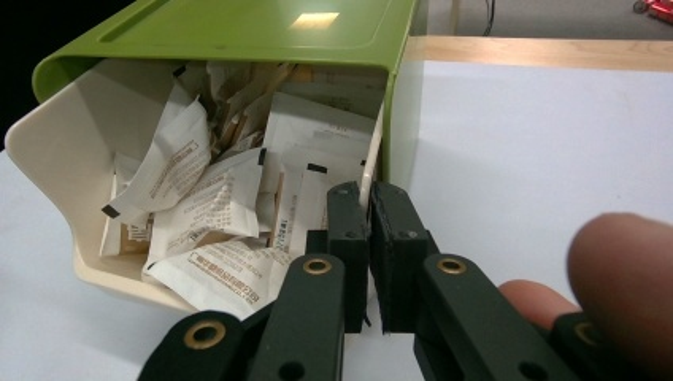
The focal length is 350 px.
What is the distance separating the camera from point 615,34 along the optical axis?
5.183 ft

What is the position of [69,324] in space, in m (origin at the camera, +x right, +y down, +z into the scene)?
(-0.157, 0.079, 0.201)

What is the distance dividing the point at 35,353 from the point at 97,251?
0.108 meters

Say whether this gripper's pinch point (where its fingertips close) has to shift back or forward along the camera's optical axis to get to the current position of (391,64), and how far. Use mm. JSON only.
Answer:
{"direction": "back", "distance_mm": 29}

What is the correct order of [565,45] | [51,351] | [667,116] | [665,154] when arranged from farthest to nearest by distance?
[565,45]
[667,116]
[665,154]
[51,351]

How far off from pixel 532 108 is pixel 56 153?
30.2 cm

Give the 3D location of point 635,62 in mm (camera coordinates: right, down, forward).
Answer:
(286, -122, 327)

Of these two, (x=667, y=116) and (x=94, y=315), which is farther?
(x=667, y=116)

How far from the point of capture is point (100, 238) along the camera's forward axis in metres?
0.144

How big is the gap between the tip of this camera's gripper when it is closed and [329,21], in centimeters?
6.4

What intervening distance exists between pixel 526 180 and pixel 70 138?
248 millimetres

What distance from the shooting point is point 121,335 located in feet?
0.633

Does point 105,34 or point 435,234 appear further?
point 435,234

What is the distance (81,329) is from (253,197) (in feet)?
0.500

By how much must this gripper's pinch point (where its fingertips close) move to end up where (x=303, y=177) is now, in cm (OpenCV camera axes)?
(-2.2, -1.2, 2.6)

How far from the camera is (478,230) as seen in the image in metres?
0.208

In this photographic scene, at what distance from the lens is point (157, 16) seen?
0.159m

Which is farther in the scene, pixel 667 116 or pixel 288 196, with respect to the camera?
pixel 667 116

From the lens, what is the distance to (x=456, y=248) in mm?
202

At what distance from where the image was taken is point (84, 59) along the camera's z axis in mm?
136

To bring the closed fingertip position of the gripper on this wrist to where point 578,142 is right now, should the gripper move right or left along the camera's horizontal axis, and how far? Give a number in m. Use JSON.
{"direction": "right", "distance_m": 0.164}

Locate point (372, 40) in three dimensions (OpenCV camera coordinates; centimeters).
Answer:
(1.0, -4.1, 9.5)

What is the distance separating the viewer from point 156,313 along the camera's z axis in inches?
7.85

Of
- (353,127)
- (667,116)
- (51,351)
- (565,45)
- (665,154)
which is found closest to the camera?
(353,127)

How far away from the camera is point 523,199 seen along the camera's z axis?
0.219 metres

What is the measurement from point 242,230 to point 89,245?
0.227 feet

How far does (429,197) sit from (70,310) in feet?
0.766
